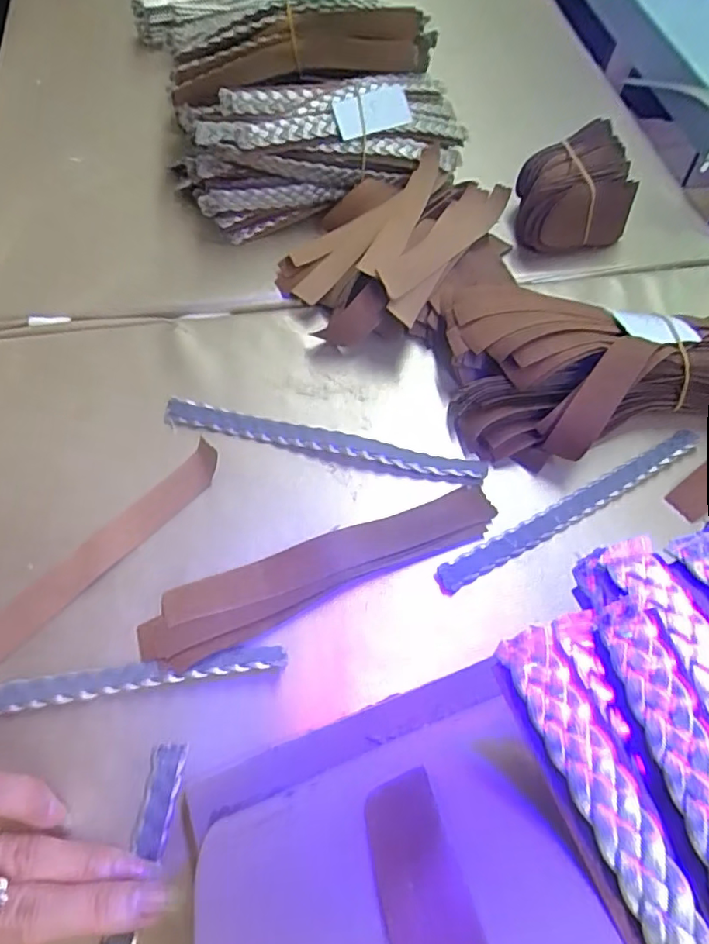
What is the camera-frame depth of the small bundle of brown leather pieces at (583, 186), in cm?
39.6
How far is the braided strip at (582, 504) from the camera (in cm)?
30.0
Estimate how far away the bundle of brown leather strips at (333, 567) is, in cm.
27.7
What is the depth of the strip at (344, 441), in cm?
31.1
